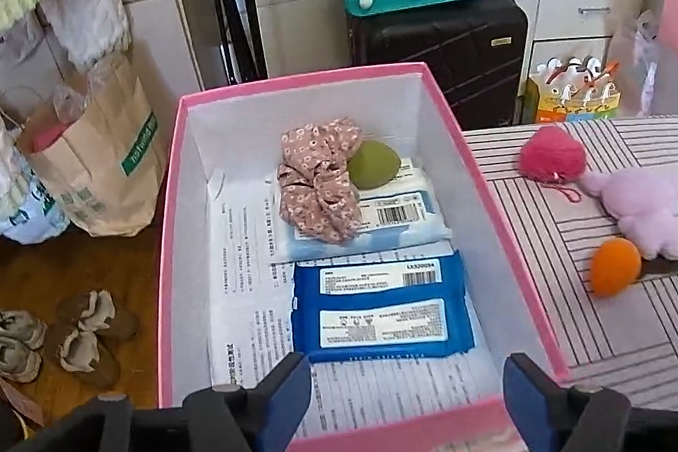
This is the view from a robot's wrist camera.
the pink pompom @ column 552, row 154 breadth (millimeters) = 59
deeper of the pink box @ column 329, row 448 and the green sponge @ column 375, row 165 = green sponge
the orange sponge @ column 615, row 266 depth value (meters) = 0.39
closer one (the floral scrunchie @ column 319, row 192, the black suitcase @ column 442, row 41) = floral scrunchie
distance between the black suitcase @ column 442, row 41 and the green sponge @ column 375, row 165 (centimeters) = 63
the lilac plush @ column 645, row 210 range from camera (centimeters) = 42
